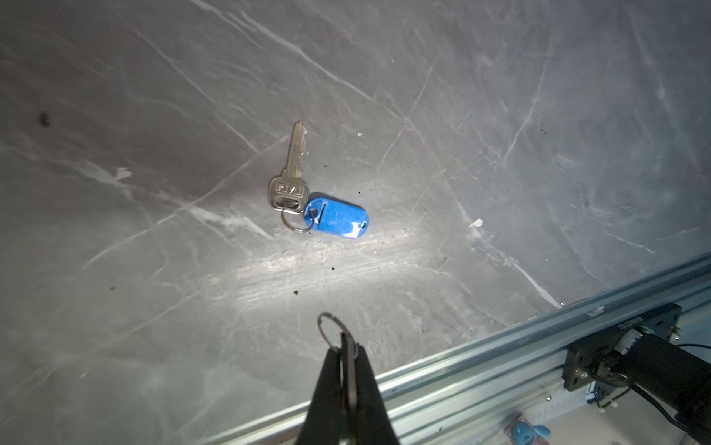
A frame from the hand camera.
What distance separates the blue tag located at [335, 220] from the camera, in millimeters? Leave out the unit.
173
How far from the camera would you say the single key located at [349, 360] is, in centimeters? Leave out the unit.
8.4
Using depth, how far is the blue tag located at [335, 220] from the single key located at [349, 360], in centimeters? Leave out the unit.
10.0
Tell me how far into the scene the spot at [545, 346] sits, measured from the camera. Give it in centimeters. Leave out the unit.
30.1
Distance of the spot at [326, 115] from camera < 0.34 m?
yes
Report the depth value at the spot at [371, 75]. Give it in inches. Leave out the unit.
6.2
